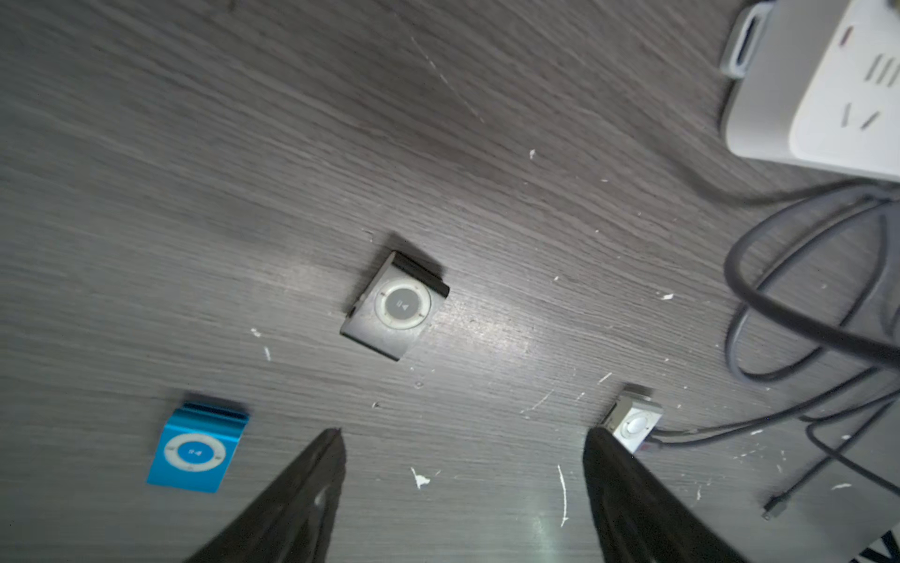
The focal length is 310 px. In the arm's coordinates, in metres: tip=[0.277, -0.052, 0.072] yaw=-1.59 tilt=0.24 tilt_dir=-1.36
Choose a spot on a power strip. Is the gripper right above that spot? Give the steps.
Power strip: at (828, 88)
Where the gripper would land: (429, 332)
Gap right in the image ≈ 0.135 m
Gap up in the image ≈ 0.095 m
Image right, in the arm's axes = (cos(yaw), sin(yaw)) = (cos(-1.59), sin(-1.59)) = (-0.019, -1.000)
Image up, in the arm's axes = (-sin(yaw), cos(yaw)) = (1.000, -0.019)
Move = gap right × image right + gap up × image up = 0.135 × (-0.019, -1.000) + 0.095 × (1.000, -0.019) = (0.092, -0.137) m
New position = tip + move = (0.277, -0.052) + (0.092, -0.137) = (0.369, -0.189) m
Distance to move = √(0.092² + (-0.137)²) = 0.165 m
Lined up (within 0.02 m)? 0.165 ≥ 0.02, so no
